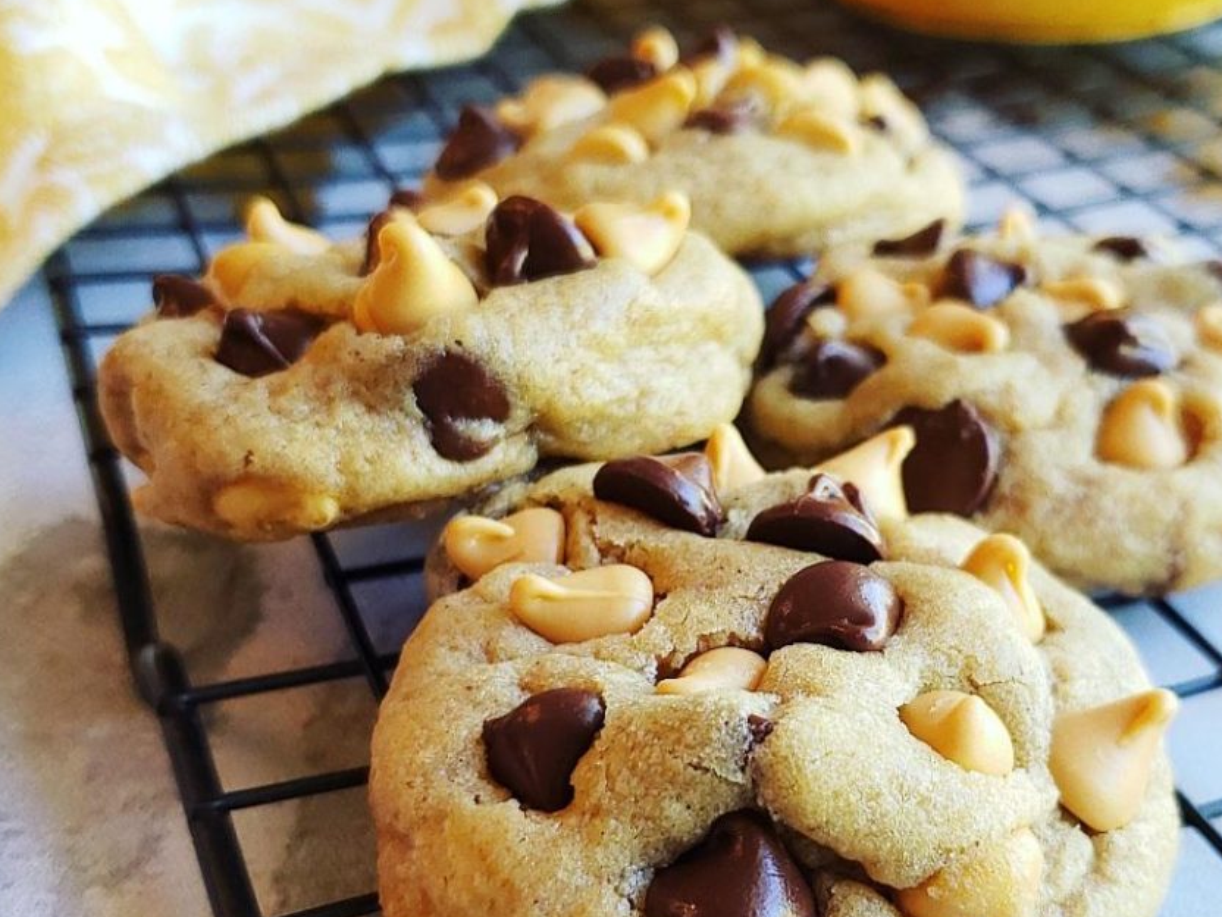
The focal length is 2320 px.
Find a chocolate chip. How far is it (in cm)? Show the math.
Pixel: (735, 891)
Opposite edges: (649, 886), (815, 897)
Span in pixels = sqrt((815 - 649)**2 + (897 - 886)**2) = 166 px
Actual span ~ 1.2 cm
Distance from the camera = focal length * actual span / span in pixels = 2320 * 1.2 / 166 = 16.8 cm
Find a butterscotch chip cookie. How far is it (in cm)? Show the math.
Pixel: (767, 767)
Opposite edges: (382, 731), (1169, 803)
Span in pixels = sqrt((1169 - 382)**2 + (803 - 731)**2) = 790 px
Actual span ~ 5.9 cm
Distance from the camera = focal length * actual span / span in pixels = 2320 * 5.9 / 790 = 17.3 cm
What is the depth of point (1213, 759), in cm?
21.0
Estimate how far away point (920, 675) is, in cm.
17.9
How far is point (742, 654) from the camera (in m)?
0.180
